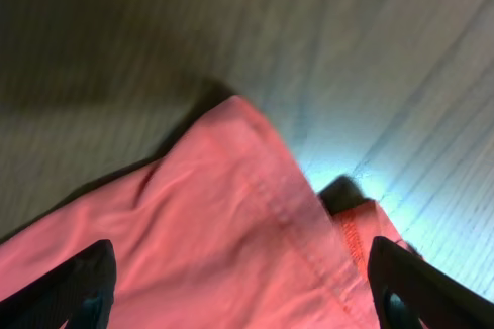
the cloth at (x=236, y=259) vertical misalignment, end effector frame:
down: 6 centimeters
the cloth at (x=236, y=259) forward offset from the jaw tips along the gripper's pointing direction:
7 centimeters
